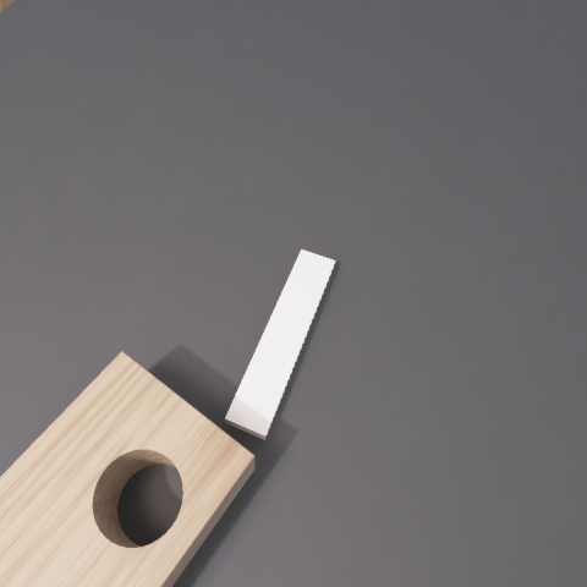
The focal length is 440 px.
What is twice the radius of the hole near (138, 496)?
approximately 1.7 inches

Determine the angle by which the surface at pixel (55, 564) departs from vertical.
approximately 90°

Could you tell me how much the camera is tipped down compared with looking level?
approximately 60°

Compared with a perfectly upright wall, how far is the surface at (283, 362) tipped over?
approximately 90°

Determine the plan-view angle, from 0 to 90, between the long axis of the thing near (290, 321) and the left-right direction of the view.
approximately 70°

